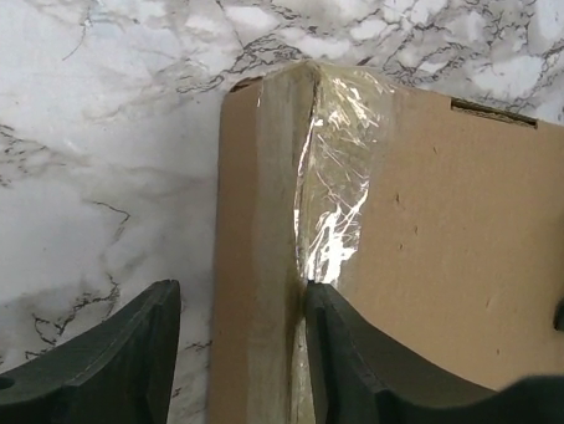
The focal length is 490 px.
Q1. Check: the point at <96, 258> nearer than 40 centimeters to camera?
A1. yes

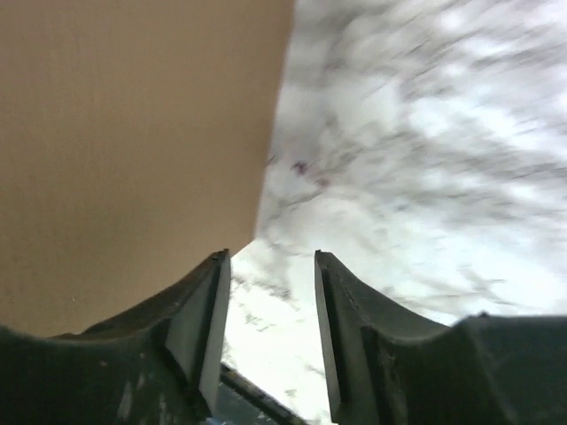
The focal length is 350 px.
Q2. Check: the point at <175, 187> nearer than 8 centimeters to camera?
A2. no

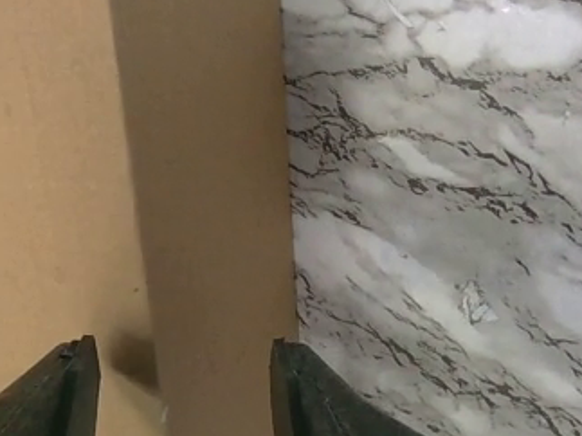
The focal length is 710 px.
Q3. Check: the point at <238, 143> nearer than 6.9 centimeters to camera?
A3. no

